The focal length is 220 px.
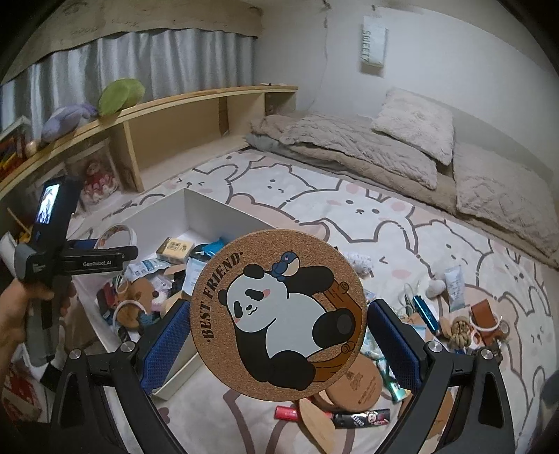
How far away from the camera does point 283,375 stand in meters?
0.09

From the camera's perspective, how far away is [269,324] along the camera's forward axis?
0.322 feet

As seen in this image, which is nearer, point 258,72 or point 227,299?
point 227,299

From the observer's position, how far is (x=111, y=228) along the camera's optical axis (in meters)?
0.26

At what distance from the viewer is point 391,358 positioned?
0.08m

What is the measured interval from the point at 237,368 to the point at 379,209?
642mm

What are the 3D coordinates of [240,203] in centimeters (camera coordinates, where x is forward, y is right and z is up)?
(62.5, -12.1, 11.0)

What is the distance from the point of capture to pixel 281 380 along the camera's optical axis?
0.09 m

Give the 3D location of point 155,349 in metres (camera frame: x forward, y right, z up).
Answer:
(0.069, -0.051, -0.044)

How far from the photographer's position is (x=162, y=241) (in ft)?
1.47

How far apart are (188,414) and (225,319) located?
0.25m

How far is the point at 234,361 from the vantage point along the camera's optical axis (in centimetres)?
9.3

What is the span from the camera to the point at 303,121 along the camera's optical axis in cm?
84.0

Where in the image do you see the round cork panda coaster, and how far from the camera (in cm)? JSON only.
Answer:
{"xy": [278, 314], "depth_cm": 9.9}

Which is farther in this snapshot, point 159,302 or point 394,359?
point 159,302

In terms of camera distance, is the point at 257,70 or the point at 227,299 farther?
the point at 257,70

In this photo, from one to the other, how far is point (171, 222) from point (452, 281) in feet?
2.10

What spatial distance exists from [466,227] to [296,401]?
76.4cm
